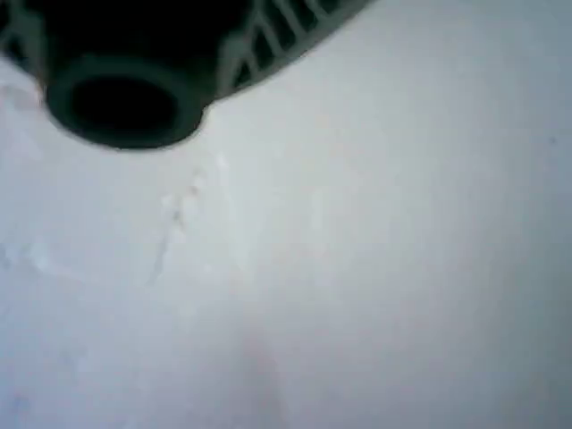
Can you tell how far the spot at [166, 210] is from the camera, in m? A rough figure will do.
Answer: Its depth is about 0.22 m.
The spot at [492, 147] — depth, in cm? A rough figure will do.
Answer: Depth: 21 cm.
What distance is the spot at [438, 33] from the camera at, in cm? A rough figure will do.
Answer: Roughly 19 cm from the viewpoint.
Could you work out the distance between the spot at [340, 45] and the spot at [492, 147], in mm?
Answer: Looks like 92 mm.
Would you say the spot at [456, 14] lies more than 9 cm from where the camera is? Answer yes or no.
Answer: Yes.
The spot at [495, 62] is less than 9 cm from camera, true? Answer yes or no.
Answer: No.
